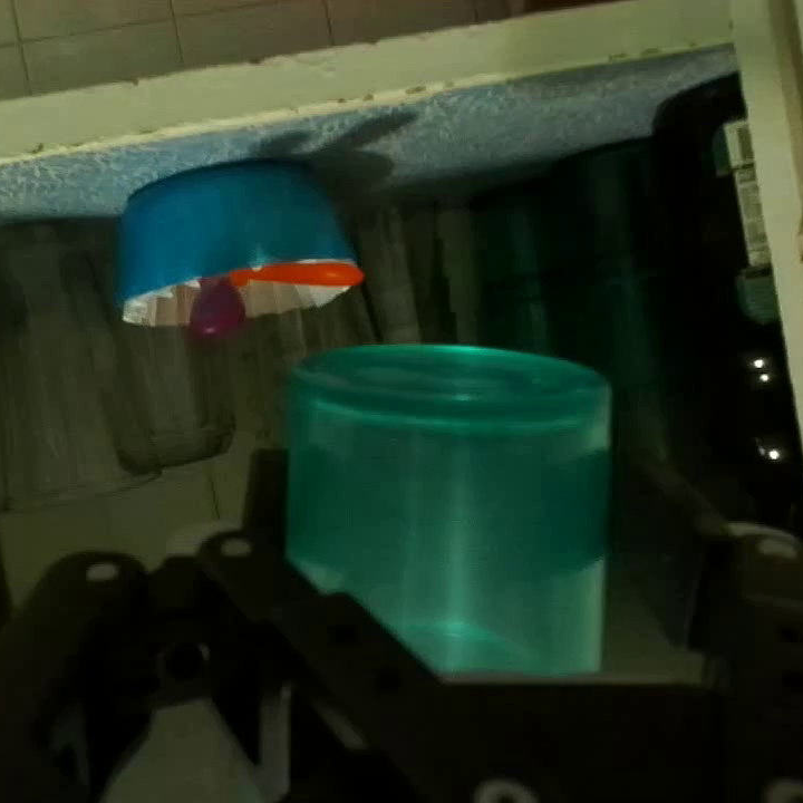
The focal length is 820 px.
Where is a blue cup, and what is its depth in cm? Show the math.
Pixel: (235, 228)
Edge pixels: (117, 276), (336, 215)
Span in the image = sqrt((336 - 117)^2 + (276 - 215)^2) = 227 px
Physical span: about 10.3 cm
Depth = focal length * physical span / span in the image = 820 * 10.3 / 227 = 37.2 cm
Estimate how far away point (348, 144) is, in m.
0.36
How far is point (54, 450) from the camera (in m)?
0.45
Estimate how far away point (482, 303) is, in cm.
56.0
